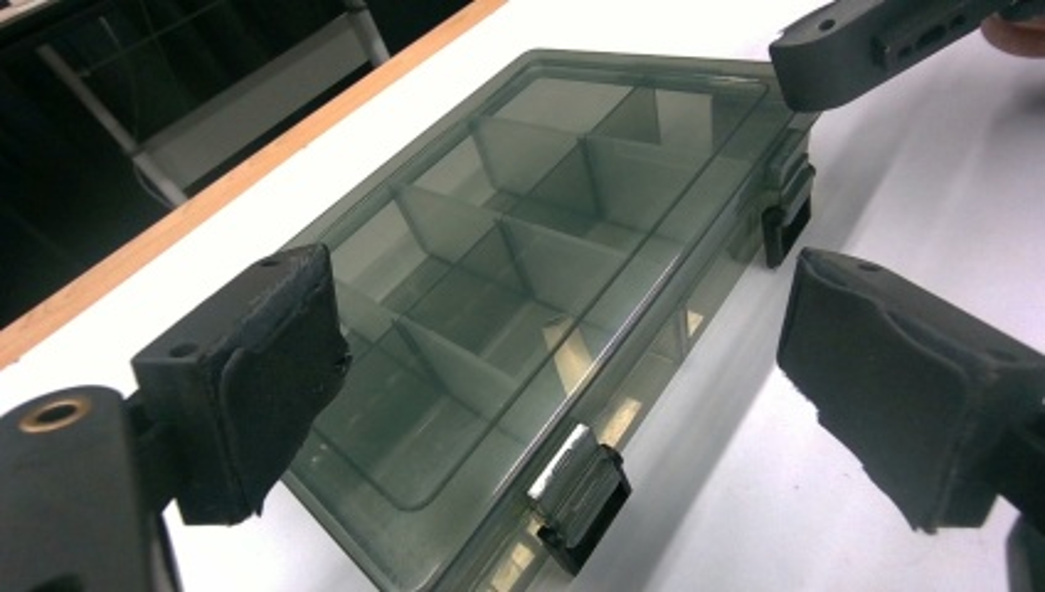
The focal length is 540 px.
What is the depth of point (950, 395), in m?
0.06
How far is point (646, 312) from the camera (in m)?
0.13
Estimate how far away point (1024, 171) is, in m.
0.18
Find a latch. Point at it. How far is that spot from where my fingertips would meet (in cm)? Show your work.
Where the fingertips would meet: at (545, 272), depth ≈ 10.8 cm
Latch: at (582, 487), depth ≈ 12.1 cm
Ahead = object depth − fingertip depth = 12.1 − 10.8 = 1.3 cm
Right of the fingertips ≈ 0.9 cm
Down from the fingertips ≈ 4.8 cm
Total distance = √(ahead² + right² + down²) = √(1.3² + 0.9² + 4.8²) = 5.1 cm
